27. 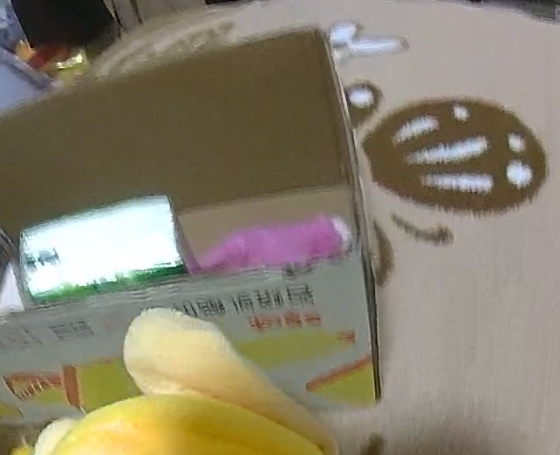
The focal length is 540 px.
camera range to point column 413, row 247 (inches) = 11.4
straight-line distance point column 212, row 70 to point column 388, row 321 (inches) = 6.0
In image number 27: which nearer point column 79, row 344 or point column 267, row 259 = point column 79, row 344
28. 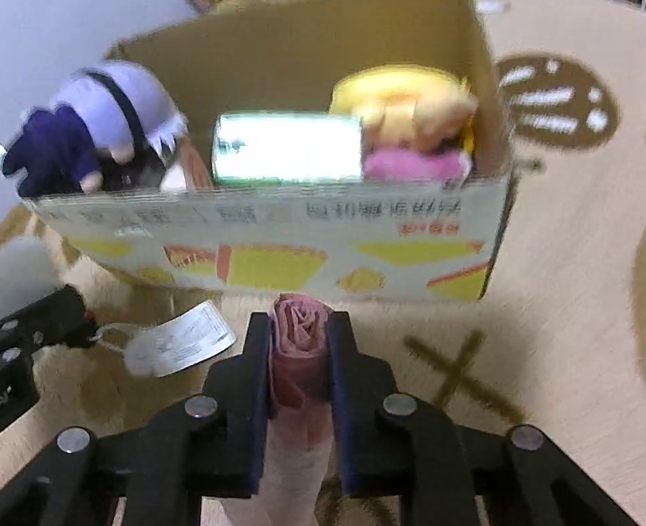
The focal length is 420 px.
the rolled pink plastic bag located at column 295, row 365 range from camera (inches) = 4.2
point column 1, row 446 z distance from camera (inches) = 9.0
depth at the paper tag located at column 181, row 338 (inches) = 9.8
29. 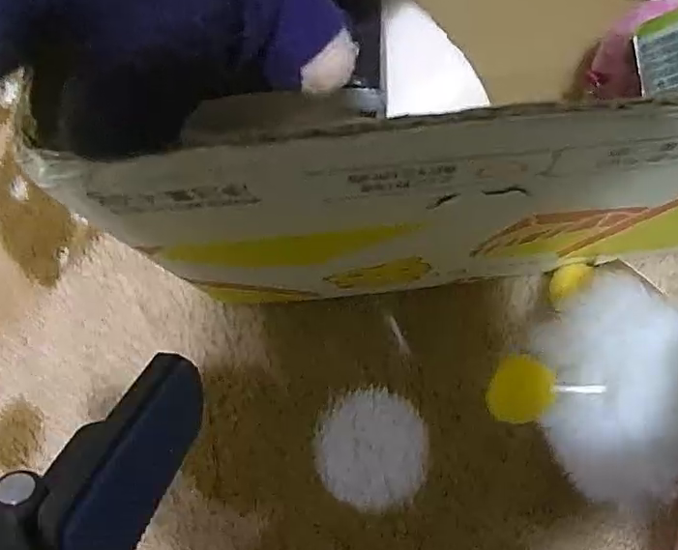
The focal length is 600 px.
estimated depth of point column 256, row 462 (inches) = 6.5
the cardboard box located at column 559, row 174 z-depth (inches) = 3.5
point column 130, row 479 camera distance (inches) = 3.4
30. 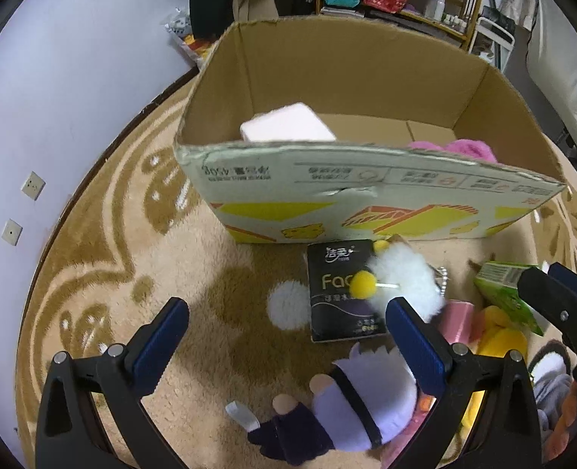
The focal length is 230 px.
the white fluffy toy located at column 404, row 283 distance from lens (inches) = 4.6
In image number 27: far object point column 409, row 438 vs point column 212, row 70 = point column 212, row 70
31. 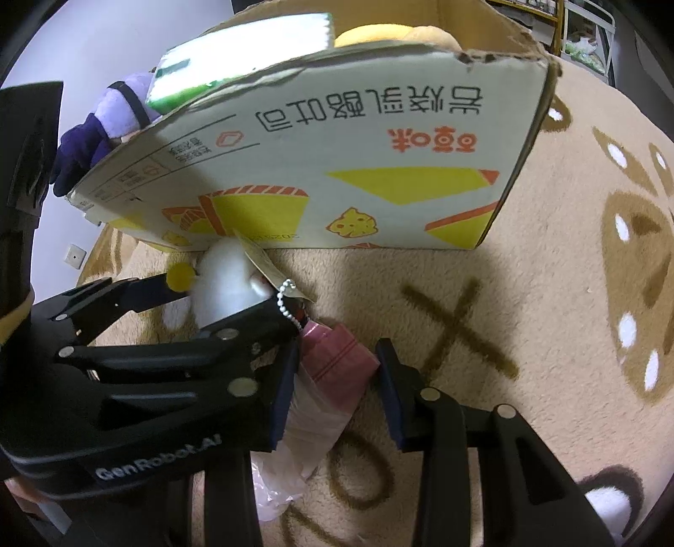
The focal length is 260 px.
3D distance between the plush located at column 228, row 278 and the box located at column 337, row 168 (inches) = 2.6
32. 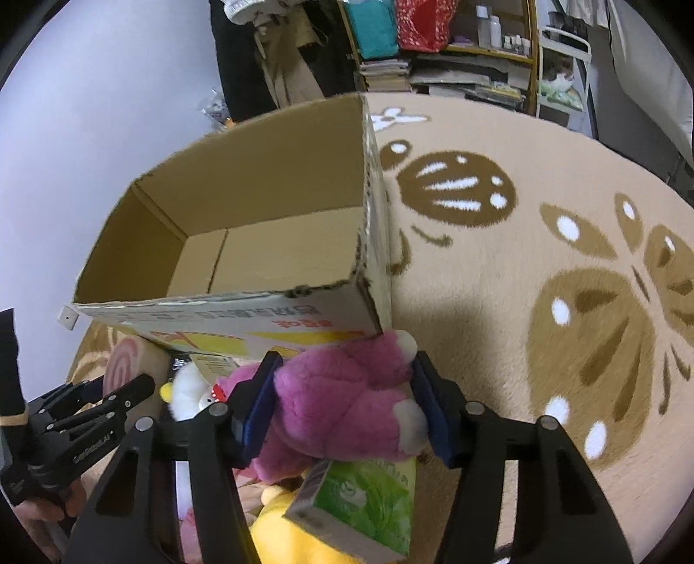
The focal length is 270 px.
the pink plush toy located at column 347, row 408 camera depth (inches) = 3.5
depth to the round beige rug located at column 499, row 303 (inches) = 6.6
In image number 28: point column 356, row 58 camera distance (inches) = 9.6
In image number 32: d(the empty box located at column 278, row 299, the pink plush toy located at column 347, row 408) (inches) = 1.8
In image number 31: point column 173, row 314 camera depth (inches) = 6.6
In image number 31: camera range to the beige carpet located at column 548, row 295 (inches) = 4.1
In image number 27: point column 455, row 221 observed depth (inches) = 11.6
